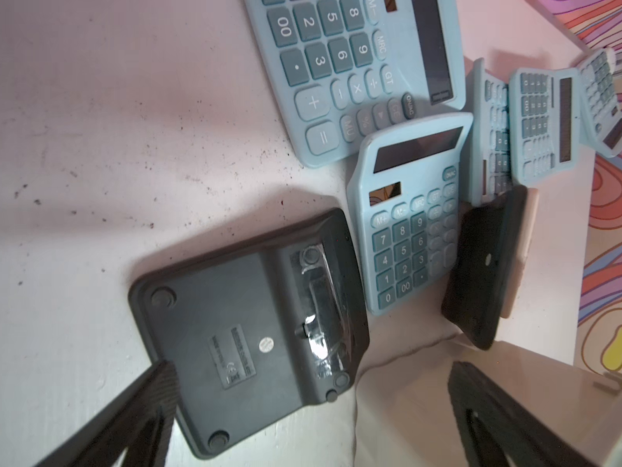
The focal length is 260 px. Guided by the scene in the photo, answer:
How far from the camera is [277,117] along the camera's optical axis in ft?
0.58

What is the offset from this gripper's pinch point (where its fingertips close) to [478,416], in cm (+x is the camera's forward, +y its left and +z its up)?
(-1.6, -4.7, -0.5)

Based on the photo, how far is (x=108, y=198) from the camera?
0.14 meters

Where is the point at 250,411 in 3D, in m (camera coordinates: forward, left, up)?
(0.170, 0.038, -0.106)

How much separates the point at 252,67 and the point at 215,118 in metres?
0.04

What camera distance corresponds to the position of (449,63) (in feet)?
0.64

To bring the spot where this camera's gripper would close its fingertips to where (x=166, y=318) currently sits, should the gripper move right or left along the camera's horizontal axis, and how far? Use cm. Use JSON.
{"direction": "left", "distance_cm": 8.5}

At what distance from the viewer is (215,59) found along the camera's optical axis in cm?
15.8

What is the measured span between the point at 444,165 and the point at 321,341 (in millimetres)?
170

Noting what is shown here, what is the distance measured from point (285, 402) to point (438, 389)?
117 millimetres

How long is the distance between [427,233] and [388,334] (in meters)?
0.10

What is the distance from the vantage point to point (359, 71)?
18.0 centimetres

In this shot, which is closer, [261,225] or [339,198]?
[261,225]

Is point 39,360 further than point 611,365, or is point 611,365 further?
point 611,365

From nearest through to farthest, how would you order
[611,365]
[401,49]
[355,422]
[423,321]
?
1. [401,49]
2. [355,422]
3. [423,321]
4. [611,365]

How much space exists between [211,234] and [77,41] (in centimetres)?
10.6

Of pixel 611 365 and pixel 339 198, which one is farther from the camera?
pixel 611 365

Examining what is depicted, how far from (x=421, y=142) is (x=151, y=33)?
0.592 ft

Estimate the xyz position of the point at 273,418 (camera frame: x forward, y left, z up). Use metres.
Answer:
(0.176, 0.024, -0.114)

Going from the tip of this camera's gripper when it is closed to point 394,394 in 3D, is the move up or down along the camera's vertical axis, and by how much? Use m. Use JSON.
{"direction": "down", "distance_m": 0.066}

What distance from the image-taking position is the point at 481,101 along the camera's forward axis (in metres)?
0.21

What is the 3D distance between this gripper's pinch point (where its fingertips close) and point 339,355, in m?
0.09

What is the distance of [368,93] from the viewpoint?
0.603 ft

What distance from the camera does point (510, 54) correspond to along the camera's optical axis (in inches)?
11.70

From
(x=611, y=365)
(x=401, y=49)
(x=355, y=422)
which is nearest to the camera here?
(x=401, y=49)

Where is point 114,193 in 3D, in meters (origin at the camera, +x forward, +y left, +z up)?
(0.143, 0.103, 0.019)

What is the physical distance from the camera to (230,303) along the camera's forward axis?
156 mm
